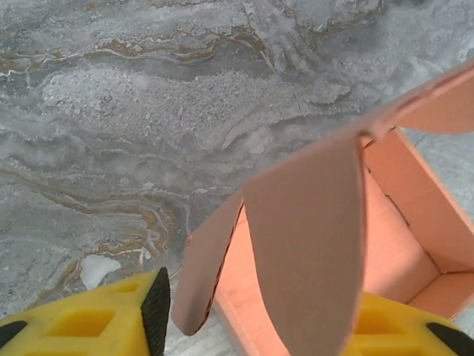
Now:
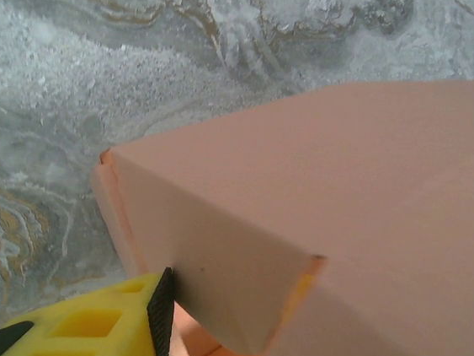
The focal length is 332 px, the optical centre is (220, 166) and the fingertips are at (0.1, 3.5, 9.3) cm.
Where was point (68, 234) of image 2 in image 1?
[188, 220]
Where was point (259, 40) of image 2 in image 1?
[300, 44]
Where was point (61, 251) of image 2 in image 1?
[186, 233]
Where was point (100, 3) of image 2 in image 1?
[173, 50]
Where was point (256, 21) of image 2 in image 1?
[293, 29]
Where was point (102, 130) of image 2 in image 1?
[195, 142]
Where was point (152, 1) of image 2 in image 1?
[209, 37]
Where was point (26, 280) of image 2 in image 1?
[168, 255]
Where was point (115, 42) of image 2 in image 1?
[190, 76]
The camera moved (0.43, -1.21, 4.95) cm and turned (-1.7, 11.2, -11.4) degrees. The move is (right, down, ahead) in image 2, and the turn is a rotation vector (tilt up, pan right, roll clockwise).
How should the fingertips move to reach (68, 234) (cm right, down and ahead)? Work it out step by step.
In image 1: (188, 220)
Lens distortion: small
Without the rotation = (188, 220) rotated by (1.7, -11.2, 11.4) degrees = (111, 198)
Disparity in x = 111 - 68 = 43 px
Pixels from centre = 111 - 220 = -109 px
Depth = (focal length * move right - pixels from centre * move ahead) / disparity = (332 * 0.43 - (-109) * 4.95) / 43 = (142.76 - (-539.55)) / 43 = 682.31 / 43 = 15.9 cm
Right of the camera = (x - centre x) * depth / focal length = (68 - 220) * 15.9 / 332 = -7.3 cm
Down from the camera = (y - centre y) * depth / focal length = (234 - 166) * 15.9 / 332 = 3.3 cm
Offset = (right, down, depth) - fingertips = (-7.3, 3.3, 15.9) - (0.1, 3.5, 9.3) = (-7.4, -0.2, 6.6) cm
Is that point where the fingertips would close? no
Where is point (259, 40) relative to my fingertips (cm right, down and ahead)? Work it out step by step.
In image 1: (300, 44)
Lens distortion: small
Without the rotation = (300, 44) rotated by (1.7, -11.2, 11.4) degrees = (257, 49)
Disparity in y = 49 - 40 = 9 px, too small to triangulate
Depth ≈ 22.8 cm
Right of the camera = (x - centre x) * depth / focal length = (259 - 220) * 22.8 / 332 = 2.7 cm
Down from the camera = (y - centre y) * depth / focal length = (40 - 166) * 22.8 / 332 = -8.7 cm
Offset = (right, down, depth) - fingertips = (2.7, -8.7, 22.8) - (0.1, 3.5, 9.3) = (2.6, -12.2, 13.5) cm
Is that point where the fingertips would close? no
